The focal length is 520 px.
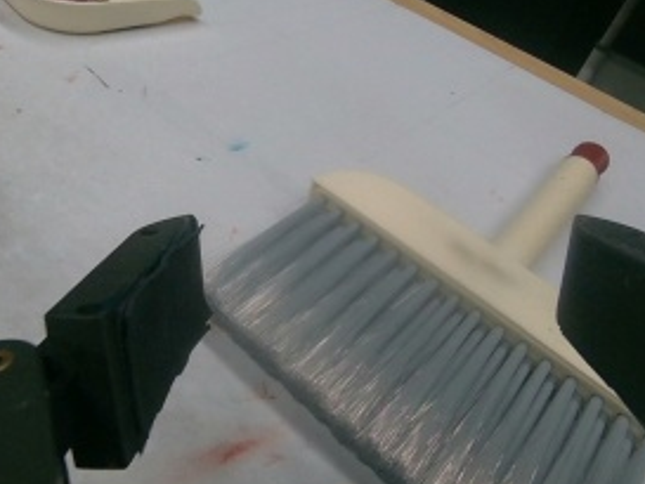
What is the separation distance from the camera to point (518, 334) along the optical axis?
0.594 feet

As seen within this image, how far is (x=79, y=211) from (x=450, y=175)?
183mm

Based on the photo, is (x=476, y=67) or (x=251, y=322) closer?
(x=251, y=322)

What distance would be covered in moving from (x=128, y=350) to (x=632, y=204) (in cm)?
31.5

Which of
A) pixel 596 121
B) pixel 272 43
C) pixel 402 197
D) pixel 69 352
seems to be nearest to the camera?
pixel 69 352

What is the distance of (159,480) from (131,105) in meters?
0.18

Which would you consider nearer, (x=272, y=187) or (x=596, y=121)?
(x=272, y=187)

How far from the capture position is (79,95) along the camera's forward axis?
0.840 feet

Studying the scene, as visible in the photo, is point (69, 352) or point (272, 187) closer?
point (69, 352)

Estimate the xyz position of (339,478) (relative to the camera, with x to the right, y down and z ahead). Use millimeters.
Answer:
(5, 70, 154)

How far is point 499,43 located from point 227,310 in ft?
1.45

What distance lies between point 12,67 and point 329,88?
170 millimetres

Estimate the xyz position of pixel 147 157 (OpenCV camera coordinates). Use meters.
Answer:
(-0.079, -0.039, 0.235)

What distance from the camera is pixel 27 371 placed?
0.206 feet

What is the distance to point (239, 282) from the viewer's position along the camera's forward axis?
181 mm

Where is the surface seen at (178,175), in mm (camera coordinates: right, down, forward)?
(-64, -30, 231)

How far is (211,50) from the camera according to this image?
1.041 feet

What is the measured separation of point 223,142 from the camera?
0.25m

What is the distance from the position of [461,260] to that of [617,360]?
0.12 metres

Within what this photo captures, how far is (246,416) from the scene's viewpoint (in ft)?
0.53

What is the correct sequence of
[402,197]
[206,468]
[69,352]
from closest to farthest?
1. [69,352]
2. [206,468]
3. [402,197]

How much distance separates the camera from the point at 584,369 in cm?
17.2

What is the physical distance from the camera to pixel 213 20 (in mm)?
348
